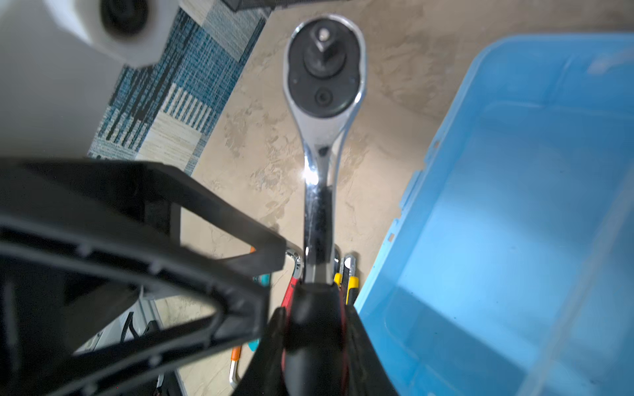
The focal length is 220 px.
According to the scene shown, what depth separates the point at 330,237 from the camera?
3.17 inches

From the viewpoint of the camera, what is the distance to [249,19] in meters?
0.599

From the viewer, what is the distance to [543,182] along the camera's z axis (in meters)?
0.193

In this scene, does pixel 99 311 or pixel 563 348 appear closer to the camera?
pixel 99 311

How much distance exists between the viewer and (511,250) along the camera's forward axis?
0.633 ft

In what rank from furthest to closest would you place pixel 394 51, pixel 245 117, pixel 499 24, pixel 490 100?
pixel 245 117 > pixel 394 51 > pixel 499 24 > pixel 490 100

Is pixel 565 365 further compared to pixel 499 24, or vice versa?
pixel 499 24

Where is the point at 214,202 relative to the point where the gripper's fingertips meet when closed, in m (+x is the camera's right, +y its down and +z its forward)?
(-0.048, -0.047, 0.015)

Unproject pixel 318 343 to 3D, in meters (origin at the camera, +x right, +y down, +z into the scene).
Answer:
(0.002, 0.047, 0.076)

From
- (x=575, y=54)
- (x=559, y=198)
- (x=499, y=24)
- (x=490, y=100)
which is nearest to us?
(x=575, y=54)

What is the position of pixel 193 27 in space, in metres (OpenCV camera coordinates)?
(-0.283, -0.369, 0.523)

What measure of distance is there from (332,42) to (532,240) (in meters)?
0.228

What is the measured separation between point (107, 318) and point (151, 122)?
571mm

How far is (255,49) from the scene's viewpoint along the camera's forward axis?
554mm

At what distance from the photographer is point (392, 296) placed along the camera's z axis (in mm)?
232

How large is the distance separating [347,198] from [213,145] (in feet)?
1.308

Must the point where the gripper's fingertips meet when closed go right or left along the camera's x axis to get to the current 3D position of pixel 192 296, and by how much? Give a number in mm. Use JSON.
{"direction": "left", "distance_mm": 33}

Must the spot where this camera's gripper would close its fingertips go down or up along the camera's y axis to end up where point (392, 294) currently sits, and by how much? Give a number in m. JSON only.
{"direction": "down", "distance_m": 0.046}

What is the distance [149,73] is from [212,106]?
0.148 meters

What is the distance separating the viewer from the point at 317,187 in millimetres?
77

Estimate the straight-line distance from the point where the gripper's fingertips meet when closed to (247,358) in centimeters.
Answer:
29.9

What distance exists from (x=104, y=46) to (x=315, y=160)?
79 millimetres

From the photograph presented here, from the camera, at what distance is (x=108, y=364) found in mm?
61

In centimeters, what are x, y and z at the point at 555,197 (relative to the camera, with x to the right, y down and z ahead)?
(20.2, 0.1, 18.6)

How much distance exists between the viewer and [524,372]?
0.560ft

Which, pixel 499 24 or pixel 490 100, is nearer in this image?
pixel 490 100

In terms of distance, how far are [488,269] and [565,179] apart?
9.3 cm
